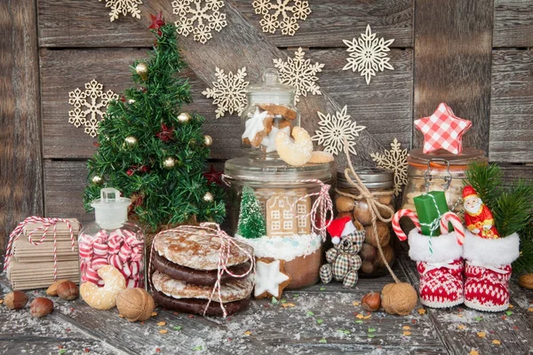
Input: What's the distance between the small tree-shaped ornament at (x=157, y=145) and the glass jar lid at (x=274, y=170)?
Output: 141 millimetres
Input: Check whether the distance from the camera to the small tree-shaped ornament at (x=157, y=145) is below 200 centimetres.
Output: Yes
